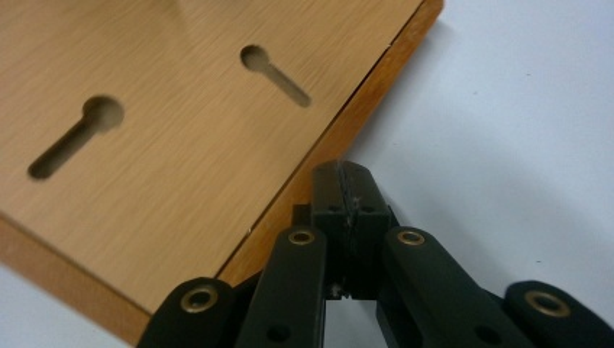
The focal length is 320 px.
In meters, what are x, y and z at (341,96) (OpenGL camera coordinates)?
(0.012, 0.027, -0.110)

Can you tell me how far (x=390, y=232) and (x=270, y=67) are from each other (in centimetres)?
7.2

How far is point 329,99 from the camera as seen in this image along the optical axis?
10.8 centimetres

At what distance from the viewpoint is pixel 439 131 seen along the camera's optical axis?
4.97 inches

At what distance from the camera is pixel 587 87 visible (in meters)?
0.128

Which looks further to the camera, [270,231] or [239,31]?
[239,31]

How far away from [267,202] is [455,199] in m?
0.068

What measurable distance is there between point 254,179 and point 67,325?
0.085m

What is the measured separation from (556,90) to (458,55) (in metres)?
0.042

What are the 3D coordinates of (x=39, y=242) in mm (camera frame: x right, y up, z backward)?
(-71, -18, -83)

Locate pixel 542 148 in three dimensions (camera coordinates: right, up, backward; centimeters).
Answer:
(8.9, 0.9, -11.8)

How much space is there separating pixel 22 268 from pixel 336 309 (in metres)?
0.089

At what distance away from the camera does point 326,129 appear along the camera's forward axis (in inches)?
4.11

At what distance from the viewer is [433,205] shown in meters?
0.113

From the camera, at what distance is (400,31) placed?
126 millimetres

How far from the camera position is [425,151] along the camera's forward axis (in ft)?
0.403

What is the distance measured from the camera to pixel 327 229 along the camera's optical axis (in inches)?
2.93

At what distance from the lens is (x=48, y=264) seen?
8.2cm

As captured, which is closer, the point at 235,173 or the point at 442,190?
the point at 235,173

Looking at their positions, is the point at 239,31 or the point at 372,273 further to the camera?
the point at 239,31
